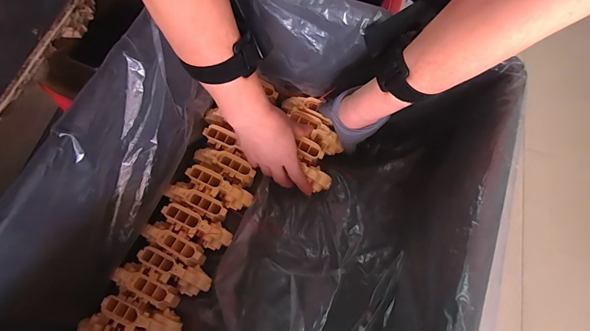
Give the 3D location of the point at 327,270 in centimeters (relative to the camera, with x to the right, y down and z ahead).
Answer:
(4.9, 15.7, 46.4)

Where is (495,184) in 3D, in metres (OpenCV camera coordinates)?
(0.177, 0.017, 0.276)

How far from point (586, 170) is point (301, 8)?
134.7 cm

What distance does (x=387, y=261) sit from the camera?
42.1 cm

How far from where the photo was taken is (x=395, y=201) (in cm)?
45.9

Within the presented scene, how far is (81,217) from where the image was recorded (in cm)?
35.6

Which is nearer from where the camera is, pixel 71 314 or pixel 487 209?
pixel 487 209

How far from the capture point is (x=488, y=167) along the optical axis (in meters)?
0.284

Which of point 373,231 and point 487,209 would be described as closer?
point 487,209

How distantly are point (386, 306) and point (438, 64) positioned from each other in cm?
28.2

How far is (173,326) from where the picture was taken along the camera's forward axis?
1.365ft

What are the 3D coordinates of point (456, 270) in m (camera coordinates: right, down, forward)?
(0.136, 0.088, 0.262)

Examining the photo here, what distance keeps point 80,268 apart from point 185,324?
0.512 ft

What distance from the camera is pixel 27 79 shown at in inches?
10.86

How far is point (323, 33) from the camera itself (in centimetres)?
38.3

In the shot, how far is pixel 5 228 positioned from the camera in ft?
0.936

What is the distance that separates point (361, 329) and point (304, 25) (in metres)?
0.385

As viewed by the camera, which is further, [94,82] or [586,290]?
[586,290]

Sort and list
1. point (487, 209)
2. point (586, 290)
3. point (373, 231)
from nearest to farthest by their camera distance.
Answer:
point (487, 209), point (373, 231), point (586, 290)

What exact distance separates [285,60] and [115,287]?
400mm

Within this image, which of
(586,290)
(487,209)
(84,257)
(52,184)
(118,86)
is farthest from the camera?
(586,290)

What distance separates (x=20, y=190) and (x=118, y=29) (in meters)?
0.452

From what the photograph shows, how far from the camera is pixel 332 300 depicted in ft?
1.450
